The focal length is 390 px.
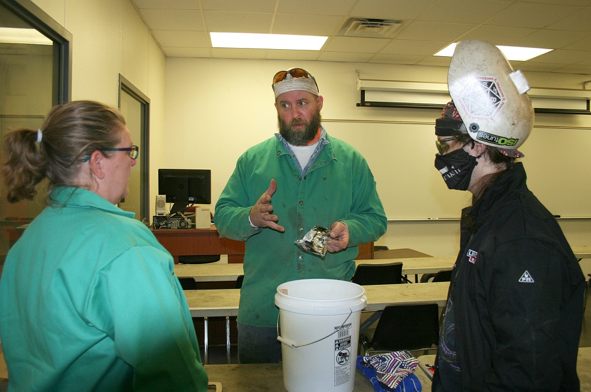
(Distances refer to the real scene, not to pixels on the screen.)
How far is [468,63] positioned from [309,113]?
3.25 feet

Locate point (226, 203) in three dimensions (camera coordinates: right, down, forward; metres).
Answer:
(-0.34, 0.04, 1.92)

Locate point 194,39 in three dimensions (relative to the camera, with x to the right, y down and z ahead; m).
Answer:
(-1.37, -2.12, 5.33)

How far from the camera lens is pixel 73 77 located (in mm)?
2920

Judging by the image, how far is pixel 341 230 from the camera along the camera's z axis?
1642mm

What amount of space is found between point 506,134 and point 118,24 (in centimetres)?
397

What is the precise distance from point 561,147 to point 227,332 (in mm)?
6824

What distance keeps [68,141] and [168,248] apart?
358 cm

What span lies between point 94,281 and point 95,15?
324cm

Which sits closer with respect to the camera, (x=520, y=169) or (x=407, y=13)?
(x=520, y=169)

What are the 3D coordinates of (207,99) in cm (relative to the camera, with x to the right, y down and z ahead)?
(-137, -150, 612)

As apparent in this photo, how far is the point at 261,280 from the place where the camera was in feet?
5.81

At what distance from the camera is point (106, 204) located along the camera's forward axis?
3.09 feet

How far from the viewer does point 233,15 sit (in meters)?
4.56

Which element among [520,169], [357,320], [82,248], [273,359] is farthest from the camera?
[273,359]

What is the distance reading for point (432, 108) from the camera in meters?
6.43

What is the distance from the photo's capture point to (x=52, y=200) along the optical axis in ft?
3.06

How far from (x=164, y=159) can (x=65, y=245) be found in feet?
18.1

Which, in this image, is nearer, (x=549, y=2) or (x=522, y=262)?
(x=522, y=262)

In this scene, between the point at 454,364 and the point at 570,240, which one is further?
the point at 570,240

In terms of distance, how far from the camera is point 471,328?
38.1 inches

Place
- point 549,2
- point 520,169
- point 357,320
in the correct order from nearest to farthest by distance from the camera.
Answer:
1. point 520,169
2. point 357,320
3. point 549,2

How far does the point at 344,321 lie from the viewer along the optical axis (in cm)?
121
